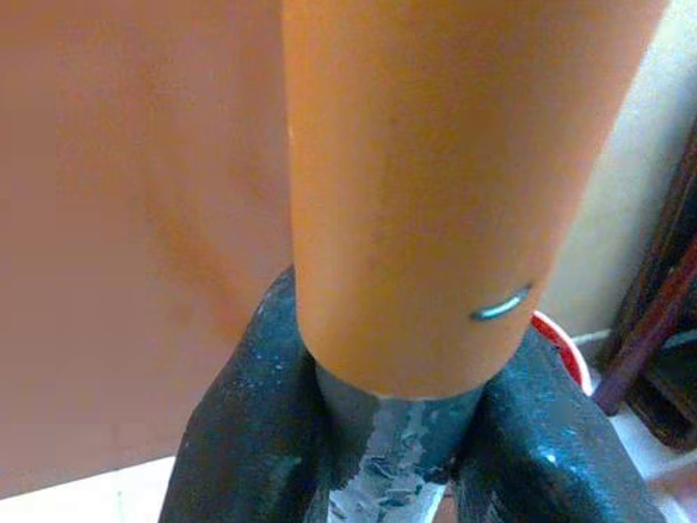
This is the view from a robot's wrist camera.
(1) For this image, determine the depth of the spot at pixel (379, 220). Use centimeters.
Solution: The spot at pixel (379, 220) appears at a camera distance of 6.0 centimeters.
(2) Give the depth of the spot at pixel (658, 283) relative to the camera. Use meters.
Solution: Relative to the camera, the spot at pixel (658, 283) sits at a depth of 0.894 meters.
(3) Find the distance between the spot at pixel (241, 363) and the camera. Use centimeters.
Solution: Along the camera's viewing axis, the spot at pixel (241, 363) is 6.8 centimeters out.
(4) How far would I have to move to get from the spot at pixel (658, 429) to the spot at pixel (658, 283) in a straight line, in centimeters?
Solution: As the crow flies, the spot at pixel (658, 429) to the spot at pixel (658, 283) is 25.4 centimeters.
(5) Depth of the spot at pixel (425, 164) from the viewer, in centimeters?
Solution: From the lens, the spot at pixel (425, 164) is about 5.5 centimeters away.
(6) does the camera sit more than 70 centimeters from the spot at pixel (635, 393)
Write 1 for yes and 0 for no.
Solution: 1
